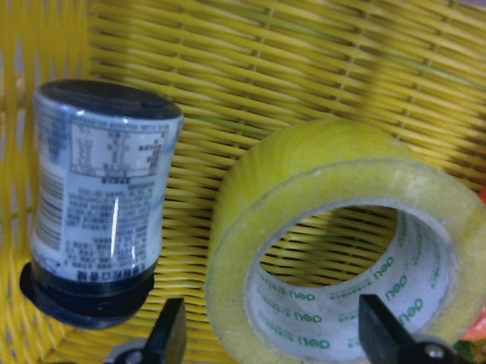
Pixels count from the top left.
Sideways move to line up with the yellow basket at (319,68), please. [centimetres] right: 1.9
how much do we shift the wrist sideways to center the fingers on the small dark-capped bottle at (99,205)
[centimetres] left: 6.1
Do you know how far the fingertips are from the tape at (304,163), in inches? 3.0
